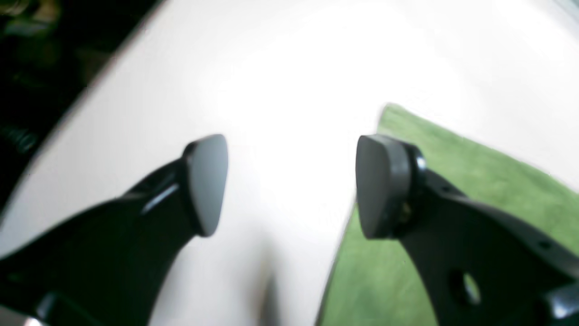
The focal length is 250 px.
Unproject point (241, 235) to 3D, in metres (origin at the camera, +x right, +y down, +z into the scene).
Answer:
(-0.042, 0.055, 0.194)

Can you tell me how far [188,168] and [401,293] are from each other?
0.633 ft

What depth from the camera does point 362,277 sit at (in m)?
0.194

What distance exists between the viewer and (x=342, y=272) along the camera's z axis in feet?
0.632

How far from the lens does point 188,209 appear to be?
0.267 ft

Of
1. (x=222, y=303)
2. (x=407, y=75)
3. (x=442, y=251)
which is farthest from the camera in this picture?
(x=407, y=75)

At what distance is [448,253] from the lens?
0.067 metres

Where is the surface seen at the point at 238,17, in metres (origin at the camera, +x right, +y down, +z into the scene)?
(-0.062, -0.164, 0.271)

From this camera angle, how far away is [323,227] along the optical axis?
20.2cm

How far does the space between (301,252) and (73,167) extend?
0.198 meters

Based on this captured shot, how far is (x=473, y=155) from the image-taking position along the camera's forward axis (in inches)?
9.54

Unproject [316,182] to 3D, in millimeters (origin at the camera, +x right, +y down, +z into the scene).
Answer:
(19, 14, 215)

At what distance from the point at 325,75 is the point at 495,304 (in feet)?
0.777

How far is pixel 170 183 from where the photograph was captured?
0.075 metres

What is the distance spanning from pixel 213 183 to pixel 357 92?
0.201m

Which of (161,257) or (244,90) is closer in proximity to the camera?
(161,257)

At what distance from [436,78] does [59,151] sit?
36.8 cm

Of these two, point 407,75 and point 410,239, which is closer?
point 410,239

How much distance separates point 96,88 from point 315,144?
21.1 centimetres

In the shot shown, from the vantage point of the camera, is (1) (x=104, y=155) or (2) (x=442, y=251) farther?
(1) (x=104, y=155)

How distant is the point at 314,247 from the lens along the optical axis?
0.643 feet

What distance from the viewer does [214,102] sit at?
0.232 m

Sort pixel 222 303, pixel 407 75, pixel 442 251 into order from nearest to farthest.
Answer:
1. pixel 442 251
2. pixel 222 303
3. pixel 407 75
